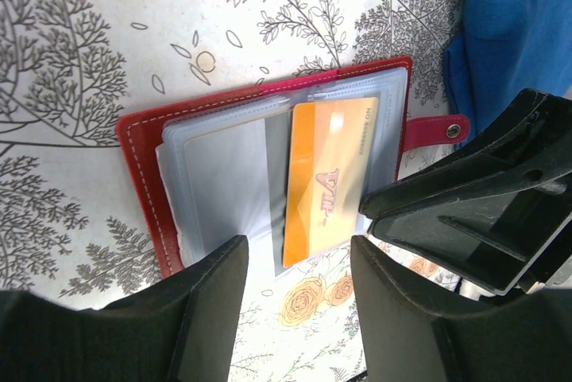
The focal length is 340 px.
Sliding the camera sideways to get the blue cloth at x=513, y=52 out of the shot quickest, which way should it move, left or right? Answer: left
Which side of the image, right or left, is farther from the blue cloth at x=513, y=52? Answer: left
